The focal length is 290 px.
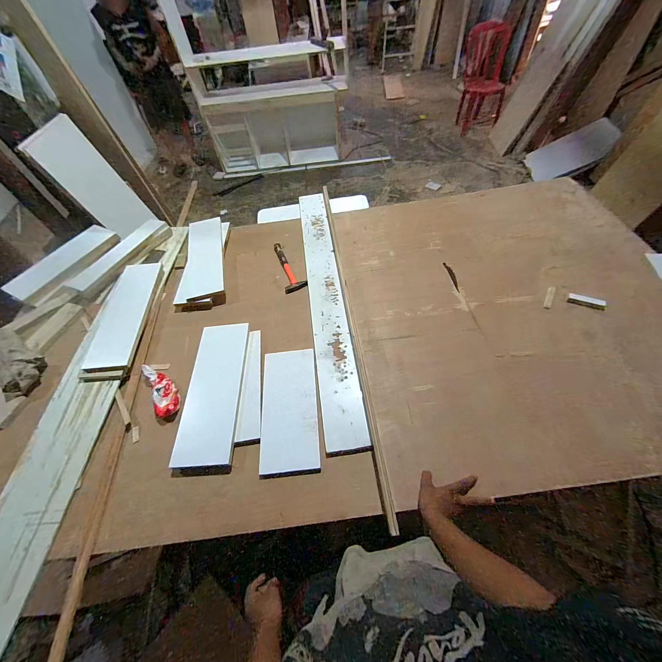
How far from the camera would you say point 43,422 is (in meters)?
0.890

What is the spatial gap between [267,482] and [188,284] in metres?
0.810

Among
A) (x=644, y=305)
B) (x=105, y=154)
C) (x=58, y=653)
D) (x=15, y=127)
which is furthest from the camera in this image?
(x=105, y=154)

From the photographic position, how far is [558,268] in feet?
3.564

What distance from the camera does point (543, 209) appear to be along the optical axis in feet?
3.989

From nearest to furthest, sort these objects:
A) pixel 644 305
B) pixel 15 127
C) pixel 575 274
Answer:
pixel 644 305
pixel 575 274
pixel 15 127

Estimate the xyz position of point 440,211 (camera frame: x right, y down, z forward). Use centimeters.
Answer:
(50.9, -55.7, 135.5)

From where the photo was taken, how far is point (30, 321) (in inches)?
43.83

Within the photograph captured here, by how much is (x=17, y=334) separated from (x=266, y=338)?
0.935 metres

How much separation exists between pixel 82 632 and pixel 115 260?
3.849ft

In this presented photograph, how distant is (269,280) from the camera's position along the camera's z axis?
3.901 ft

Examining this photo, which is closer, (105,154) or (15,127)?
(15,127)

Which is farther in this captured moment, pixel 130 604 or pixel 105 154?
pixel 105 154

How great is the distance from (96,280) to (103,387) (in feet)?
1.638

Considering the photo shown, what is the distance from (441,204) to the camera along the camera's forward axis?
53.83 inches

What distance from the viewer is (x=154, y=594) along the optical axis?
684mm

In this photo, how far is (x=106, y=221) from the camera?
151.8 centimetres

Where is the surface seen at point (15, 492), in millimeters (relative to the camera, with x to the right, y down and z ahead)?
(-851, 436, 784)

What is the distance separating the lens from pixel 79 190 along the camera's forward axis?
1426mm

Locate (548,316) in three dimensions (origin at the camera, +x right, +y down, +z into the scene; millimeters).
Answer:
(737, -49, 987)

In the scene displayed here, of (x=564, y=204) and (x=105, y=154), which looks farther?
(x=105, y=154)

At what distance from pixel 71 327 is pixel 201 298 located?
1.662 ft

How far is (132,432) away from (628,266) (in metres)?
1.702
